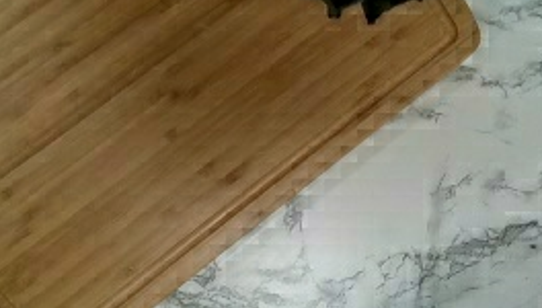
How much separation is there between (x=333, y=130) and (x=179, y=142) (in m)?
0.110

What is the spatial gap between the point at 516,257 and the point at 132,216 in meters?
0.271

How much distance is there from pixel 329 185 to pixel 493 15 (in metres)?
0.182

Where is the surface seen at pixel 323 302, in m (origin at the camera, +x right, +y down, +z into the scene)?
(0.036, 0.103, 0.449)

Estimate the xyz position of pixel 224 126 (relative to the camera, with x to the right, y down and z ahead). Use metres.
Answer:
(-0.033, -0.020, 0.451)

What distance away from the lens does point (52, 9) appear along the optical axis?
18.08 inches

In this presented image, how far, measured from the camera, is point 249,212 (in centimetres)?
44.7

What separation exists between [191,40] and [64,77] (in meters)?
0.096

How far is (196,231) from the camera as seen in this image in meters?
0.441

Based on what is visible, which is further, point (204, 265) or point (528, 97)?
point (528, 97)

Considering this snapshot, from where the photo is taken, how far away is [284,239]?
0.454 meters

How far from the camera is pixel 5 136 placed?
446 millimetres

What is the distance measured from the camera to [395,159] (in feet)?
1.527

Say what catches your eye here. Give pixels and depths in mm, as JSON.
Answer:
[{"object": "bamboo cutting board", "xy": [138, 120], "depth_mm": 450}]

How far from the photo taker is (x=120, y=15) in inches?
18.12

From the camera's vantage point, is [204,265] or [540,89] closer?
[204,265]

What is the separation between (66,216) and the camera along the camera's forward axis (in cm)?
44.0
